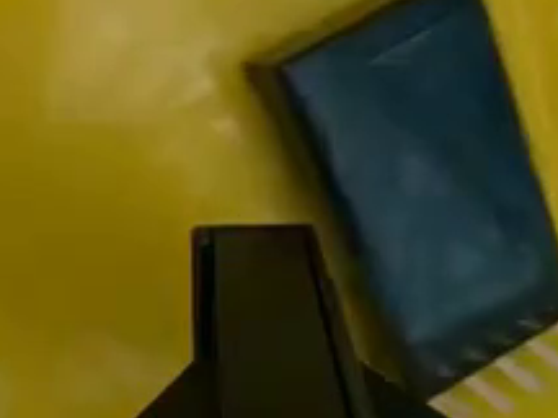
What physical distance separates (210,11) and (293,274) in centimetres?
5.0

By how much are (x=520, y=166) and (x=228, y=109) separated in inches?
1.97

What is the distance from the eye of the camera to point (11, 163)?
124 millimetres

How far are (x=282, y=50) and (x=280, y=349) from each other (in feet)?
0.193

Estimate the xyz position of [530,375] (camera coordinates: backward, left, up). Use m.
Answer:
(-0.153, -0.045, -0.030)

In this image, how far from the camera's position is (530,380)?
152 millimetres

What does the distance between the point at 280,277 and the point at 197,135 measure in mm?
40

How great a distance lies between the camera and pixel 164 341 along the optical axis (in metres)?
0.139

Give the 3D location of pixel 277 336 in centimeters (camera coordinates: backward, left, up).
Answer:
(-9.1, 0.0, -1.4)

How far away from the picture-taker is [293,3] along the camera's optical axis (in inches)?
5.41

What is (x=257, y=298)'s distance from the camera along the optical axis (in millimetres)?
98

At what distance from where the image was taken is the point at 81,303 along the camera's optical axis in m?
0.132

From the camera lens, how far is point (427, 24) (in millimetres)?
134

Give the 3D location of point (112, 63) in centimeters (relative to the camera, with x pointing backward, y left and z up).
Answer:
(-12.8, 2.6, 2.2)

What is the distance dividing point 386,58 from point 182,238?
4.3 centimetres

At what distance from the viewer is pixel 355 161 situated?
132mm

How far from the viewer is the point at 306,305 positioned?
0.318ft
